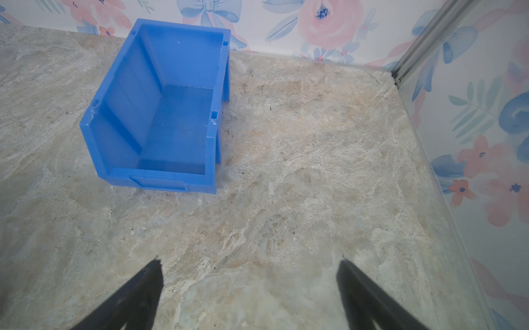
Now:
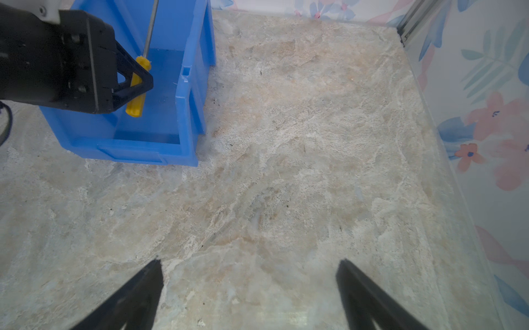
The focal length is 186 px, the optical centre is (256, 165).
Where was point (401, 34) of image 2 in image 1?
[395, 77]
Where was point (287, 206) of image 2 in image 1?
[293, 233]
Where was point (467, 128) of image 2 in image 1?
[458, 165]
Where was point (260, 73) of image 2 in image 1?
[270, 108]
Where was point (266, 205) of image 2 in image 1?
[274, 230]
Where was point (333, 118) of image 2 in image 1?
[335, 151]
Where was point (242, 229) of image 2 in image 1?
[252, 253]
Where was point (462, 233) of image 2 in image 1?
[457, 265]
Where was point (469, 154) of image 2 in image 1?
[461, 190]
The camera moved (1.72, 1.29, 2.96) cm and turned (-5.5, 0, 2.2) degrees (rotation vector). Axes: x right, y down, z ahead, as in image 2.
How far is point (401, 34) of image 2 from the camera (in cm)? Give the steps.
Match in image 1: (395, 77)
Lens distortion: small, but non-square pixels can throw off triangulation
Depth ≈ 46.1 cm
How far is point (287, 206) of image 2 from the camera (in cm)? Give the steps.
Match in image 1: (293, 233)
Lens distortion: small
Corrected for the turn = (293, 233) rotated by (5.5, 0, -2.2) degrees = (294, 212)
Disparity in x = 294 − 287 = 7 px, too small to triangulate
Depth ≈ 27.1 cm
